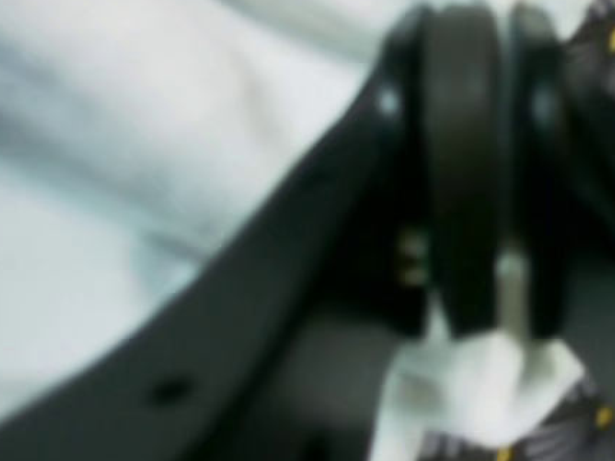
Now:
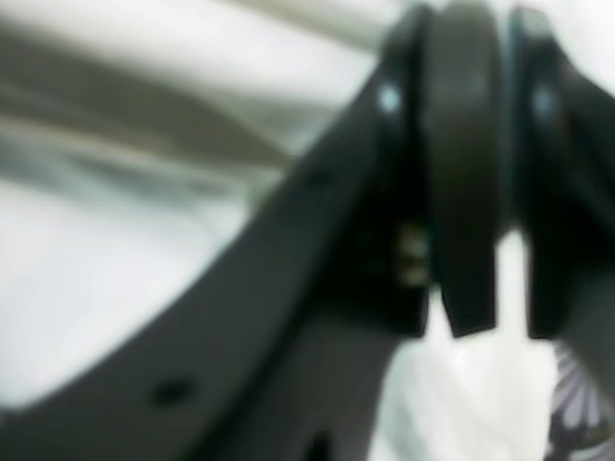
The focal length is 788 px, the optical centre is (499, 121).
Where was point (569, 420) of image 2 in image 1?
out of view
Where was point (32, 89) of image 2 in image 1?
out of view
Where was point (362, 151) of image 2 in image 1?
on the gripper
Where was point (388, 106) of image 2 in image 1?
on the gripper
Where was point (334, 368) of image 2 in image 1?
on the gripper
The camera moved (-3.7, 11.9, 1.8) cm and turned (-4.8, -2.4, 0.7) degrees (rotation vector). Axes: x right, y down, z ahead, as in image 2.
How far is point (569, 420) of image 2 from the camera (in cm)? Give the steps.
In image 1: out of view, so can't triangulate
Estimated depth ≈ 18.2 cm
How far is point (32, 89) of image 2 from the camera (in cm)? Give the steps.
In image 1: out of view, so can't triangulate
Estimated depth ≈ 12.1 cm
